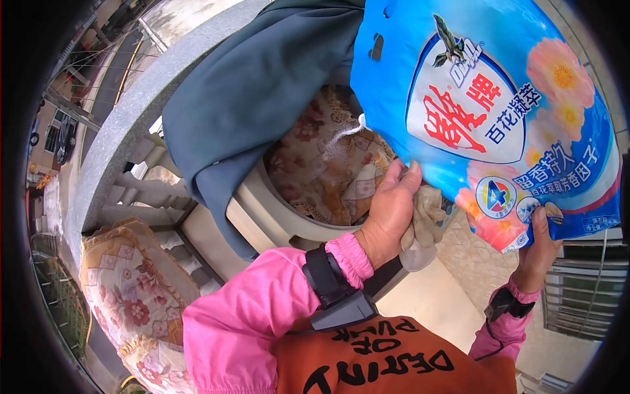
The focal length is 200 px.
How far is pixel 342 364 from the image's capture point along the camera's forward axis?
0.166 metres

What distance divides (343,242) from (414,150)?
0.139 metres

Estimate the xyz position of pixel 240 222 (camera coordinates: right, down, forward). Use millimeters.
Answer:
(-122, 32, 256)

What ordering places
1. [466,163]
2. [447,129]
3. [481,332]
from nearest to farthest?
[447,129], [466,163], [481,332]

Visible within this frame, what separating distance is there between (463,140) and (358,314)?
200mm

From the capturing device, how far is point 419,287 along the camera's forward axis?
1.413 meters

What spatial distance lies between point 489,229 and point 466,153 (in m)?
0.097

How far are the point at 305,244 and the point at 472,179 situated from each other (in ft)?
0.817

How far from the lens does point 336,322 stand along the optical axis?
0.595ft

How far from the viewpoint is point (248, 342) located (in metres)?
0.144

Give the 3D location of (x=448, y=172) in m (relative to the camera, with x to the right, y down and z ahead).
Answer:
(0.148, -0.033, 0.218)

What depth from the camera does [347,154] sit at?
0.785 m

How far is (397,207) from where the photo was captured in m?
0.204

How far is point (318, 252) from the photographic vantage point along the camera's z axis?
0.697 ft

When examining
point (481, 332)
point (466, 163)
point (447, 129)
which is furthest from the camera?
point (481, 332)

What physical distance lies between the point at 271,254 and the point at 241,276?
0.162ft

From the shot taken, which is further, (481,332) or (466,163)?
(481,332)

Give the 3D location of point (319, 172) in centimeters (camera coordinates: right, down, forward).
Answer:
(-3.9, -9.8, 73.4)

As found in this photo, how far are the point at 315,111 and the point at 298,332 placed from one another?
0.575m

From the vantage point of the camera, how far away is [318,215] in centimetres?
55.2

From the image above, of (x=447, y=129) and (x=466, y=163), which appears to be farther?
(x=466, y=163)

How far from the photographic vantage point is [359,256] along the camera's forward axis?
200mm
